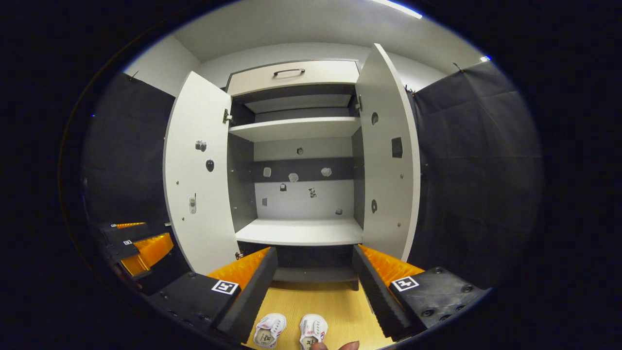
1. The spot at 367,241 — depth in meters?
0.42 metres.
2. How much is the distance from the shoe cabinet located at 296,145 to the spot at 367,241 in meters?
0.58 metres.
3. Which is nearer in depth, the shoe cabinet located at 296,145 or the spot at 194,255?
The spot at 194,255.
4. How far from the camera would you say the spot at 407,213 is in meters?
0.22 metres.
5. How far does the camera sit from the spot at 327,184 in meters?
0.76 metres.
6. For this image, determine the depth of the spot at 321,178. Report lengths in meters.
0.76 metres.
